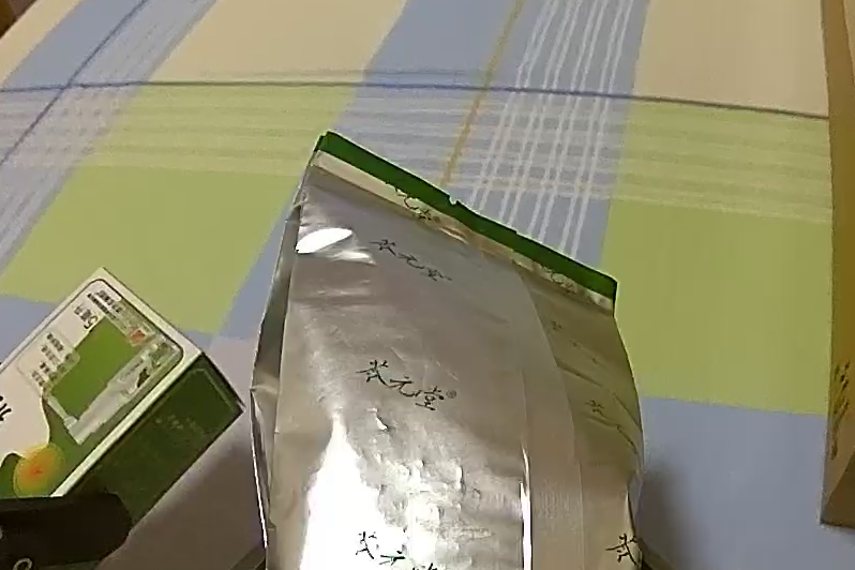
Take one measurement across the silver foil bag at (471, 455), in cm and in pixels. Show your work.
Physical size ≈ 5.9 cm
Edge pixels: (257, 459), (640, 453)
Size in the image = sqrt((640 - 257)^2 + (459 - 453)^2) = 383 px
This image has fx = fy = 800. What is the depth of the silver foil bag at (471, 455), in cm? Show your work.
Distance from the camera = focal length * physical size / size in the image = 800 * 5.9 / 383 = 12.3 cm
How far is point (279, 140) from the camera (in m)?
0.392
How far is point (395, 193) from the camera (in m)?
0.154
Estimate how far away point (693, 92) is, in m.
0.371
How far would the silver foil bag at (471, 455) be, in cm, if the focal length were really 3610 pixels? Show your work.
Distance from the camera = focal length * physical size / size in the image = 3610 * 5.9 / 383 = 55.6 cm
